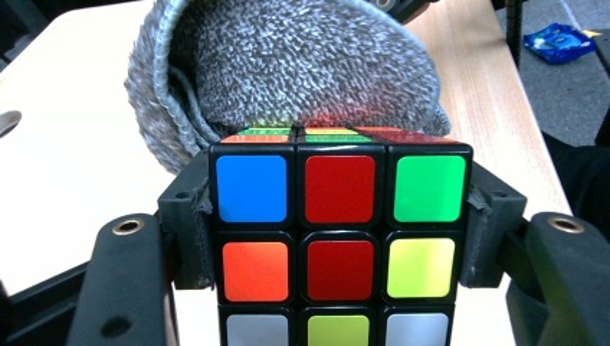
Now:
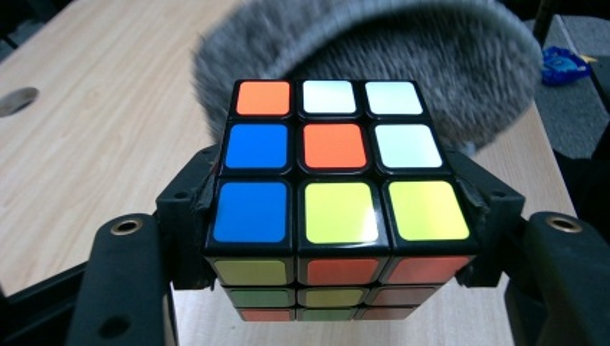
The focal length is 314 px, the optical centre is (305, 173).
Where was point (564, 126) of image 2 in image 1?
[570, 105]
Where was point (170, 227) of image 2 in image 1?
on the gripper
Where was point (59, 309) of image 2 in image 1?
on the gripper
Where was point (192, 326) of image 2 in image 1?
out of view
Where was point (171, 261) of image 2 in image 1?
on the gripper
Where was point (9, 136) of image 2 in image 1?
out of view
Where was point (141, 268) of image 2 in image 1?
on the gripper
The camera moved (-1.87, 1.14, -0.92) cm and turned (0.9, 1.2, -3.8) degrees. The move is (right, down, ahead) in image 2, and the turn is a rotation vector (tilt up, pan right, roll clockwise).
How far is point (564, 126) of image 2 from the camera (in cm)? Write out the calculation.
Same point in image 1: (570, 105)
Lens distortion: small
With the camera's turn undone = (570, 105) rotated by (-0.9, -1.2, 3.8) degrees = (562, 128)
Disparity in x = 562 - 564 = -2 px, too small to triangulate
Estimated depth: about 116.7 cm
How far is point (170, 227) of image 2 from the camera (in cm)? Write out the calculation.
Same point in image 1: it moves with the camera, so can't triangulate
Estimated depth: about 7.4 cm
